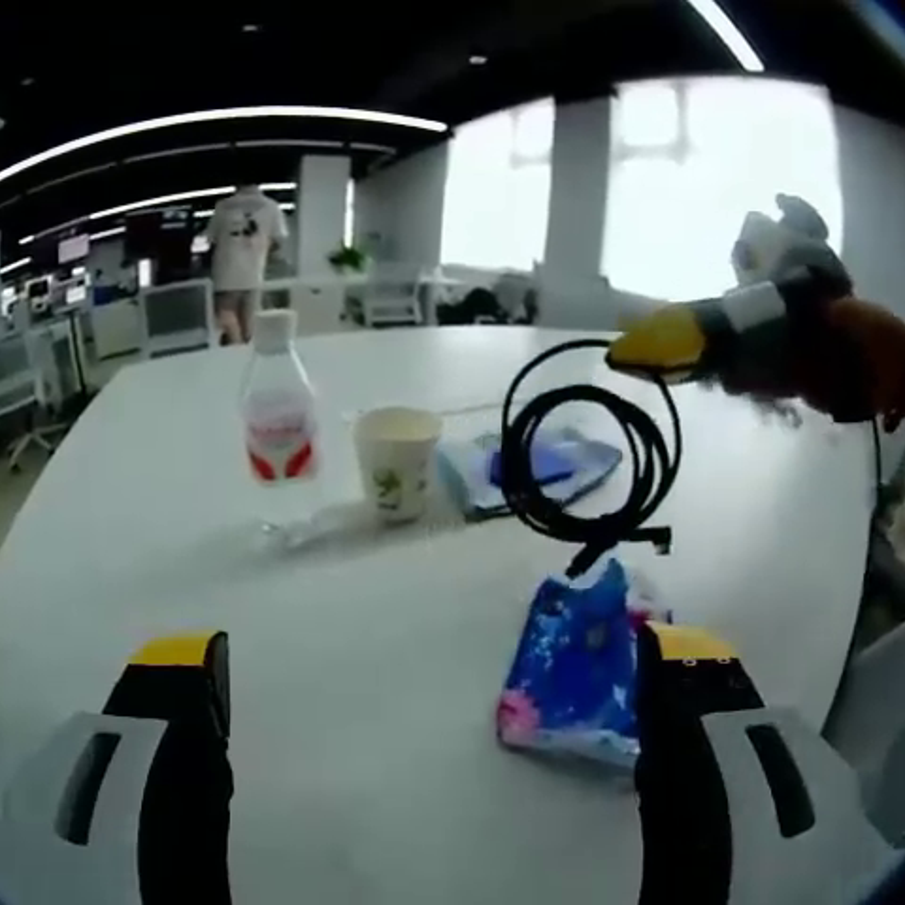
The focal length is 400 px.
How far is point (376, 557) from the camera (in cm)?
30.1
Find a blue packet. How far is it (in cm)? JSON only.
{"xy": [566, 692], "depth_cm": 18.9}
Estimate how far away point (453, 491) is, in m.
0.387
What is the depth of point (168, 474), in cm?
38.3
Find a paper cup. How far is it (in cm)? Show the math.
Pixel: (400, 498)
Endpoints: (397, 408), (397, 523)
Size in the image = 523 − 408 = 115 px
True size ≈ 9.9 cm
Depth = focal length × true size ÷ size in the image = 400 × 9.9 ÷ 115 = 34.4 cm
